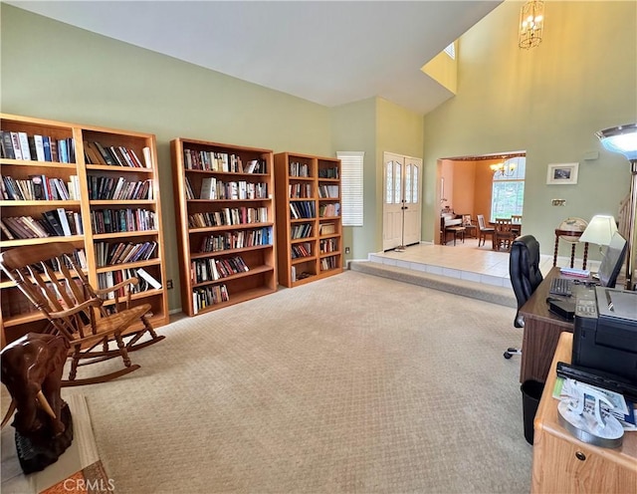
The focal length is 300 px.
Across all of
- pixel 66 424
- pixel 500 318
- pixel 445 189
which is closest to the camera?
pixel 66 424

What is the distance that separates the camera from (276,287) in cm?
438

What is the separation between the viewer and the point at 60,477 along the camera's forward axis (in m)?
1.28

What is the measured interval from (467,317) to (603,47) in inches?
188

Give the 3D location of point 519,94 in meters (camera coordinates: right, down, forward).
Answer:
(3.59, -2.73, 5.32)

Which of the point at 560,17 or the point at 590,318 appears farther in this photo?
the point at 560,17

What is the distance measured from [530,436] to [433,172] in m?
5.86

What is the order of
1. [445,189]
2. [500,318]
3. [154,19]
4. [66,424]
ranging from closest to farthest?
1. [66,424]
2. [154,19]
3. [500,318]
4. [445,189]

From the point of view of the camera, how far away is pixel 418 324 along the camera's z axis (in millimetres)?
3221

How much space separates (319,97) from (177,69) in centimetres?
226

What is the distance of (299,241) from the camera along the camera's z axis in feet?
15.4

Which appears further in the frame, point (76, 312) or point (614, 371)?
point (76, 312)

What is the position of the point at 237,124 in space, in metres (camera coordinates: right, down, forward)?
(-1.12, -1.68, 4.10)

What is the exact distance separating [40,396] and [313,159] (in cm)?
407

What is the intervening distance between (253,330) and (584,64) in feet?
20.8

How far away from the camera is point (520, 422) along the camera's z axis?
1786 mm

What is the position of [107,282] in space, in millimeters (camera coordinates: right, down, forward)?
(-2079, 349, 2936)

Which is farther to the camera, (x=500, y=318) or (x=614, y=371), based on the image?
(x=500, y=318)

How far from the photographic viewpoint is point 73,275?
275 cm

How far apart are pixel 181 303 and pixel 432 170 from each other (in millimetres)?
5685

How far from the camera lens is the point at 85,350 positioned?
2.73 metres

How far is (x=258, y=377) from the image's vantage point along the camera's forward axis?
7.53 ft

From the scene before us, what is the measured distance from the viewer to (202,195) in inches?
143
